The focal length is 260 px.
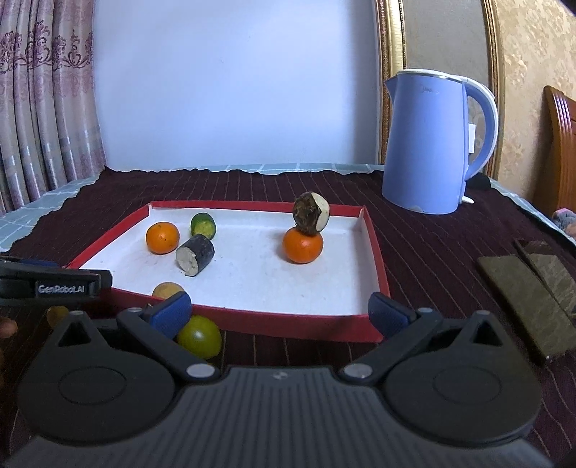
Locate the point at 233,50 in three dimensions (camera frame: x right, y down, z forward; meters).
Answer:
(-0.153, -0.596, 0.747)

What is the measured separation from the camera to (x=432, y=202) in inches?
14.72

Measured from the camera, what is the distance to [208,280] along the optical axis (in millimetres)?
258

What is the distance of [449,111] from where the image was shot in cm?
31.8

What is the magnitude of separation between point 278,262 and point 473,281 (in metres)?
0.215

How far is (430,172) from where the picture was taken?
0.361 m

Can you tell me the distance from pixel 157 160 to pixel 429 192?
0.995 metres

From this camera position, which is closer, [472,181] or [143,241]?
[143,241]

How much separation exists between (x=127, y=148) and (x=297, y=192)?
0.930 meters

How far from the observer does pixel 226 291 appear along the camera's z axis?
244mm

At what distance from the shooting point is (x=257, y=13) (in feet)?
2.196

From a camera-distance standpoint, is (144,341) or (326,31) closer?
(144,341)

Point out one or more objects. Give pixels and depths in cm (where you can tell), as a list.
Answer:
- red-rimmed white tray [376, 259]: 23.6 cm
- blue kettle [436, 144]: 34.4 cm
- green-yellow fruit [199, 337]: 16.7 cm
- yellowish fruit [167, 290]

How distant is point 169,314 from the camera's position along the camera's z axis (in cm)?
10.2

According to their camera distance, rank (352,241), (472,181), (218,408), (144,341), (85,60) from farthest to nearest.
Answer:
(85,60)
(472,181)
(352,241)
(144,341)
(218,408)

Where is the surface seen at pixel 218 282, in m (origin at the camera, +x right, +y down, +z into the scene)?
(-0.060, 0.053, 0.256)

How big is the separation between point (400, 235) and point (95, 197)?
0.633m

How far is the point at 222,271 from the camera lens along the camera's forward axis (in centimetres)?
27.1
